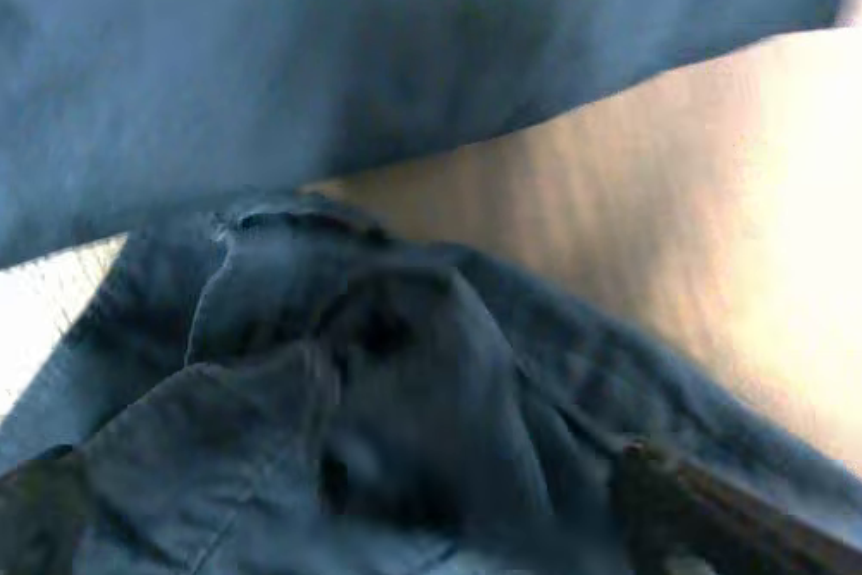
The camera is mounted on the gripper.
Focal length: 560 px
The cloth at (303, 353): how far in front of the fingers, along the direction the hand points?
a) 2.9 cm
b) 4.9 cm
c) 8.1 cm
d) 1.7 cm
b) 4.9 cm
Does the end effector need a leftward or rightward shift to align with the cloth at (303, 353)?
a) left
b) right
a) left
